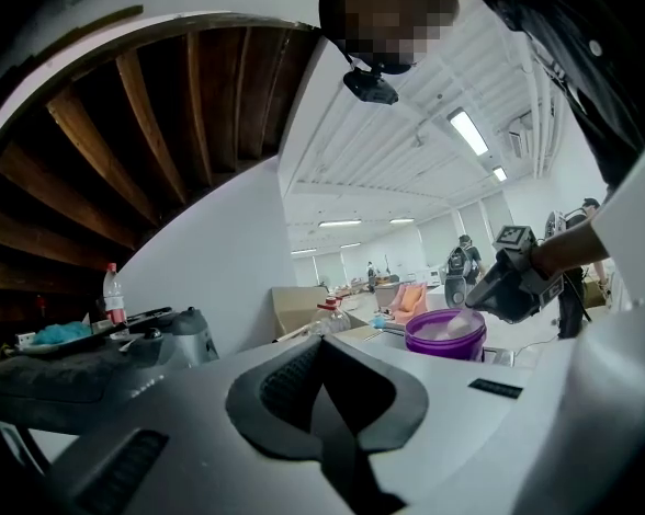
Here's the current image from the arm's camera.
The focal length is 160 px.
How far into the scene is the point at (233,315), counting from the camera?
~1.25 metres.

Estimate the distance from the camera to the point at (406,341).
~0.29 metres.

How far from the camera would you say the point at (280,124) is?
~1.25 metres.

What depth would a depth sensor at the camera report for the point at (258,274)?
~1.41 metres.

